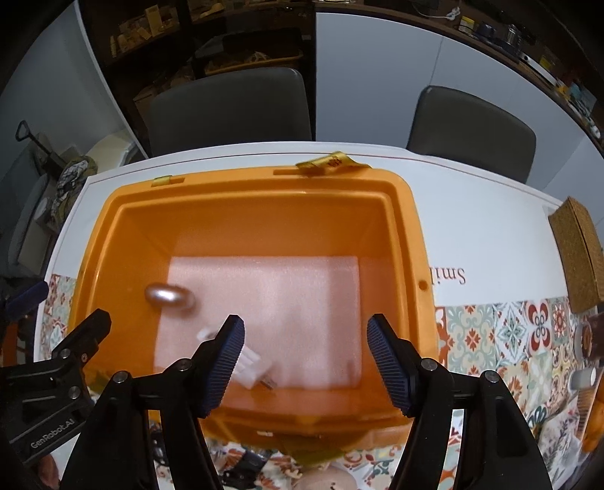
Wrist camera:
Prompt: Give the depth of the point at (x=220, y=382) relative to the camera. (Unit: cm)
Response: 7.9

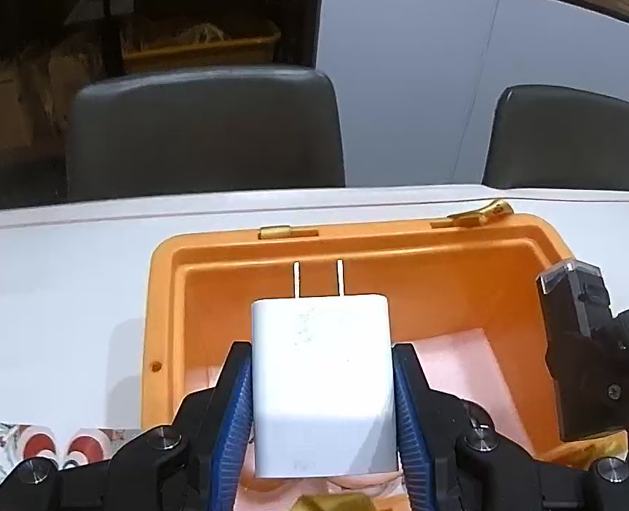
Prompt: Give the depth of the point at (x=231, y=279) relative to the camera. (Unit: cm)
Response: 29.1

